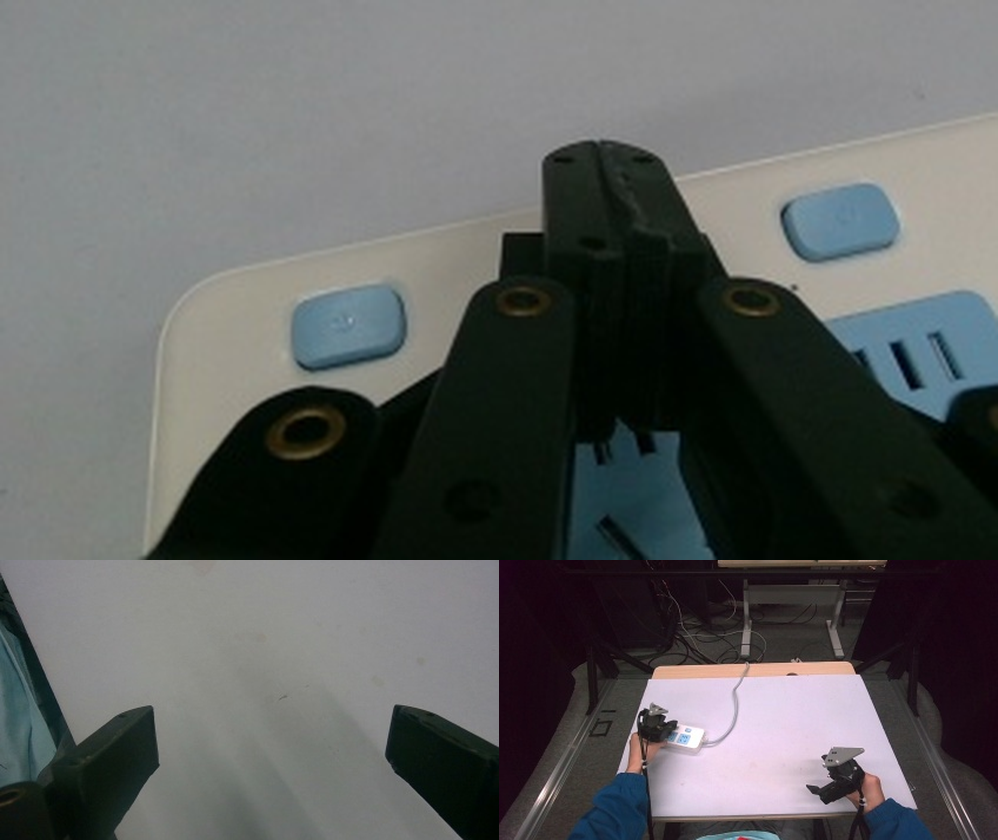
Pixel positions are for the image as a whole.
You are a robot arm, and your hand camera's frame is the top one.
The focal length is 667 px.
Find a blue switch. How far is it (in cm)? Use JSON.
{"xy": [837, 221], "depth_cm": 11.1}
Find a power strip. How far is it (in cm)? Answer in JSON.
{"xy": [971, 227], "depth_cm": 11.1}
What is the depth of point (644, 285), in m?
0.079
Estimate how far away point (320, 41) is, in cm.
17.7
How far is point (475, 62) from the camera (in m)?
0.171
